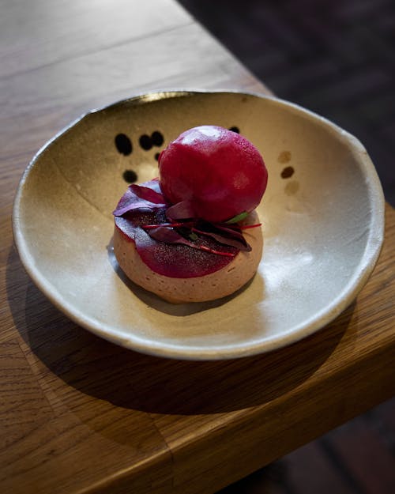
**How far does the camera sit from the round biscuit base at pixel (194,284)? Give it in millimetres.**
487 millimeters

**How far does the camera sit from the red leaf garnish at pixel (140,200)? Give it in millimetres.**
511 millimeters

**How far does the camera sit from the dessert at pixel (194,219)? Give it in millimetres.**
494 millimeters

